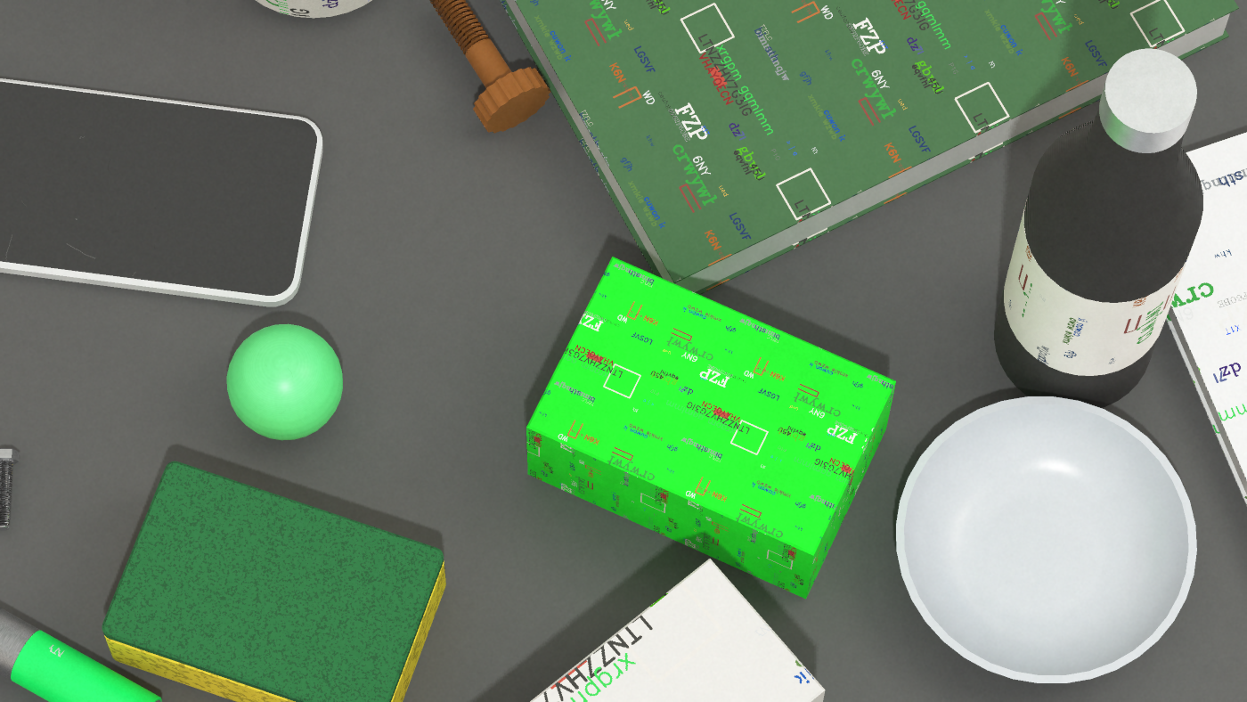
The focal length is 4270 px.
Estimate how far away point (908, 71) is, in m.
1.61
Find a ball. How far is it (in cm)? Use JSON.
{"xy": [284, 381], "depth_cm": 155.3}
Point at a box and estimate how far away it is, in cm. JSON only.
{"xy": [708, 427], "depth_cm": 153.4}
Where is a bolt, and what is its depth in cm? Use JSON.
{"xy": [5, 484], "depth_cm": 157.6}
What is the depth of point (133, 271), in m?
1.60
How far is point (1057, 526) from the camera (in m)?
1.58
